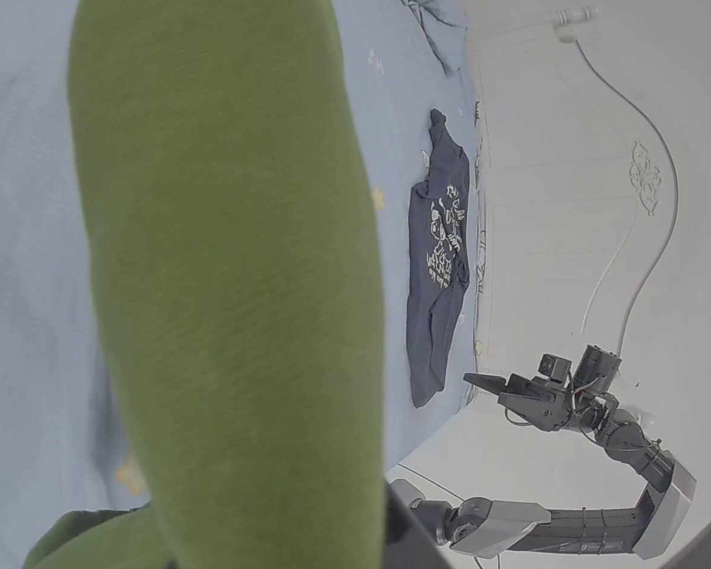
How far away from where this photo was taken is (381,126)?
46.1 centimetres

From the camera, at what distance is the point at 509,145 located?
985mm

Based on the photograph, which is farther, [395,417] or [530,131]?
[530,131]

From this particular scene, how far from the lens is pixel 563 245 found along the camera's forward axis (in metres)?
0.866

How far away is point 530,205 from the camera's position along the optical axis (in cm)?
93.2

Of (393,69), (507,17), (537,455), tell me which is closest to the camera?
(393,69)

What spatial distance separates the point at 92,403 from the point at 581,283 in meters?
1.082

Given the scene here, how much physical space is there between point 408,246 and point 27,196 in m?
0.515

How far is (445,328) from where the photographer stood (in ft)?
2.256

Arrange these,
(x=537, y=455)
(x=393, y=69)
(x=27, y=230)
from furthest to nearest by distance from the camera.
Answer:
(x=537, y=455) → (x=393, y=69) → (x=27, y=230)

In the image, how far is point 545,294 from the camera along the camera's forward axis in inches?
34.96

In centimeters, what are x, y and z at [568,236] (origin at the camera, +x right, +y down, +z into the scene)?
(65.6, -13.6, 86.0)

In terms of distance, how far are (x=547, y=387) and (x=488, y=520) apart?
0.827 feet

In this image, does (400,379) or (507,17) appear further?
(507,17)

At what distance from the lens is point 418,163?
22.81 inches

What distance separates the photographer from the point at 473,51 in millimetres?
1074

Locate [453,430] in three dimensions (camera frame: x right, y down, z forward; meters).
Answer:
(0.283, 0.407, 0.826)

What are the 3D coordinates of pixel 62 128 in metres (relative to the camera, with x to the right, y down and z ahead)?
(-0.182, -0.098, 0.126)

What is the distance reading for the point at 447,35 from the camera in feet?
2.266

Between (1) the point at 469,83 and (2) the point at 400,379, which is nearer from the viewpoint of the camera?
(2) the point at 400,379

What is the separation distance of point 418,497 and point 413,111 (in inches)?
29.43

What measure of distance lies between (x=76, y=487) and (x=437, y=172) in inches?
27.67

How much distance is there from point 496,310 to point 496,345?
0.111 metres
